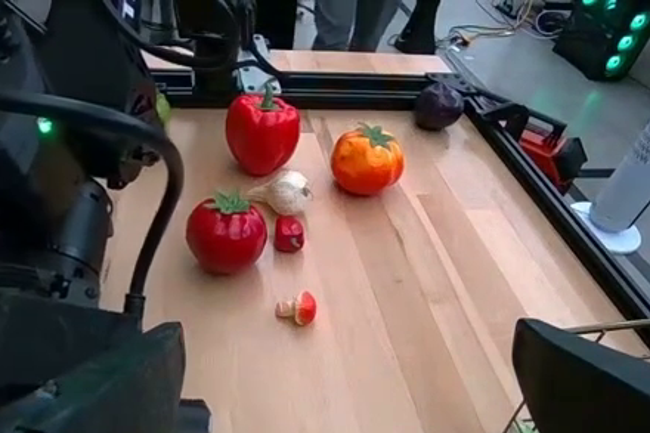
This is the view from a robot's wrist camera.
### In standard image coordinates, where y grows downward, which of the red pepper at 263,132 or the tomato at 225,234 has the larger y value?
the tomato

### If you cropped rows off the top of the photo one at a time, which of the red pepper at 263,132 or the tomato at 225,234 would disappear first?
the red pepper

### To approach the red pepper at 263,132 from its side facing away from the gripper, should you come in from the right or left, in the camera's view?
left

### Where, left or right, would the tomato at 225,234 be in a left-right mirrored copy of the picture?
right

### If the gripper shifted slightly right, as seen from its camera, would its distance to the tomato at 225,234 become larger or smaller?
larger

